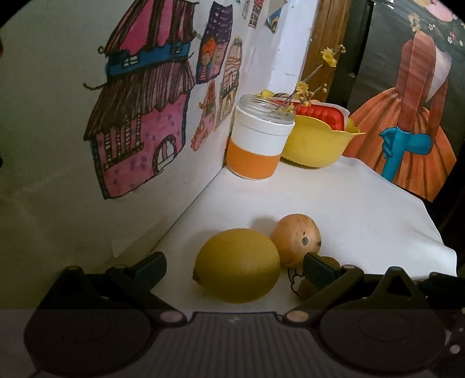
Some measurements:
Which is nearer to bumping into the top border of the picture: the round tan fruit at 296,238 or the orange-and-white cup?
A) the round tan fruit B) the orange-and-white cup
B
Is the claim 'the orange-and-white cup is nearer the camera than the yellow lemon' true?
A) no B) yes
A
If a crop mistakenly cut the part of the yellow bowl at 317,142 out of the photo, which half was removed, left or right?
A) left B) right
B
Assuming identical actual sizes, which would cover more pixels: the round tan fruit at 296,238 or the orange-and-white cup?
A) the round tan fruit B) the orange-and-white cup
A
